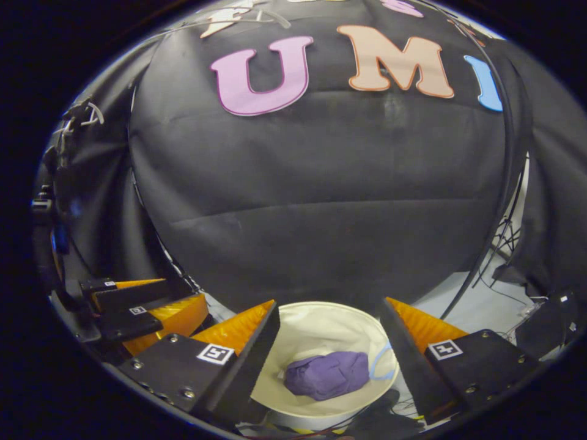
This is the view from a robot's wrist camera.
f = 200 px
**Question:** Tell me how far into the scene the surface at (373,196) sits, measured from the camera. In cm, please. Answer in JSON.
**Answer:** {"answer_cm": 47.9}

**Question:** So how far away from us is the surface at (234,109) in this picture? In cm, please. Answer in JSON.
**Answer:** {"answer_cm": 43.5}

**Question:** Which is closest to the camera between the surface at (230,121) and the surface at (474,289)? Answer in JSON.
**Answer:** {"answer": "surface at (230,121)"}

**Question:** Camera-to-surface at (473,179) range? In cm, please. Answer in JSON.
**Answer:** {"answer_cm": 40.8}

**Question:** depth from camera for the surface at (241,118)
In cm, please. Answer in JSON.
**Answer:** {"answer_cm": 44.4}

